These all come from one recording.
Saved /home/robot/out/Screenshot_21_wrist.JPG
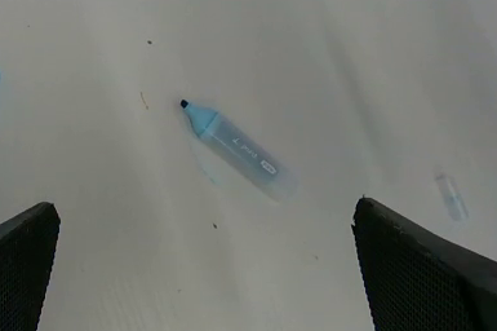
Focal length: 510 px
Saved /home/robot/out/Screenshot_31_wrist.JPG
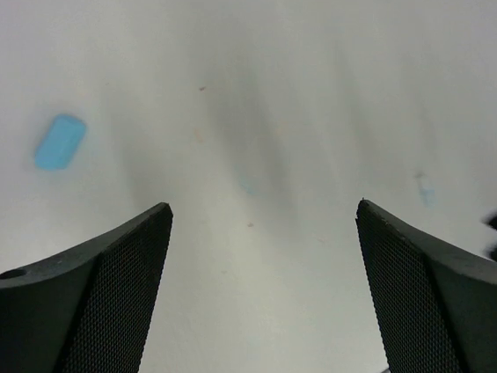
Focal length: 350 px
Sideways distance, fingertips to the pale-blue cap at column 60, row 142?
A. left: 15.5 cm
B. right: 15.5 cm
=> A
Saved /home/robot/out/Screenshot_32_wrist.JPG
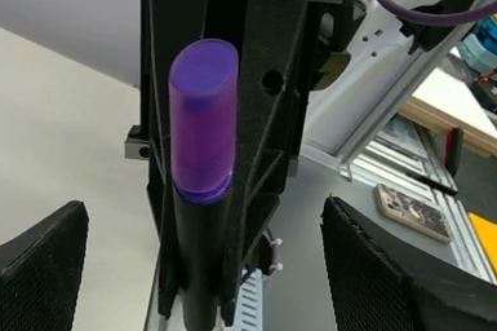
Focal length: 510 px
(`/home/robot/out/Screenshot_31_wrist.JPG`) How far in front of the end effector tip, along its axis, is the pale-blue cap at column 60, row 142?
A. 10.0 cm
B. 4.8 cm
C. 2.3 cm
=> A
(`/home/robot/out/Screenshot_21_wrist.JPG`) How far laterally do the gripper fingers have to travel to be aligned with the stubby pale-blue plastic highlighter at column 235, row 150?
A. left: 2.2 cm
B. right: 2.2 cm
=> B
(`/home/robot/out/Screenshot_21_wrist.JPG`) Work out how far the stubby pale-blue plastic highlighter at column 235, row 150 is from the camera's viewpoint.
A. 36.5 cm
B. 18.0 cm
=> A
